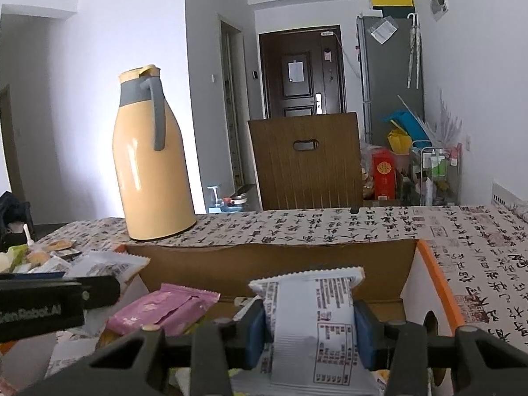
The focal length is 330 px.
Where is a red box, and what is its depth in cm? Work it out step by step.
Location: (383, 163)
Edges: (382, 149), (385, 199)
Size in the image = sqrt((385 - 382)**2 + (199 - 149)**2) = 50 px
Real size ~ 29.4 cm
Distance = focal length * real size / size in the image = 330 * 29.4 / 50 = 194.0 cm
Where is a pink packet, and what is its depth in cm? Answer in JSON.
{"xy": [175, 307], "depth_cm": 26.5}
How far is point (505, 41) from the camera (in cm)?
100.7
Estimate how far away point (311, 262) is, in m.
0.31
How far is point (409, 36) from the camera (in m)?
2.52
